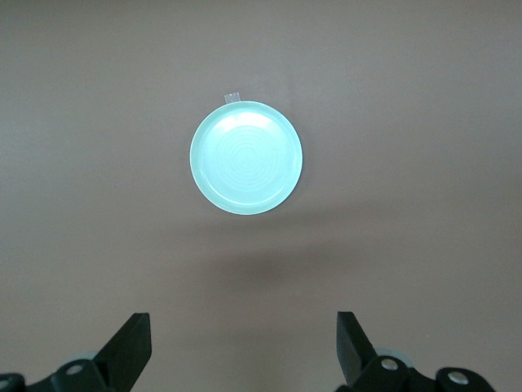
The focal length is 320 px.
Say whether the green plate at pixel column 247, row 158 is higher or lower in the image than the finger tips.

higher

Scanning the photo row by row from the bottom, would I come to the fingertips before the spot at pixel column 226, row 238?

yes

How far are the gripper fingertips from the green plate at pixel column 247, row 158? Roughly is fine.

39 cm

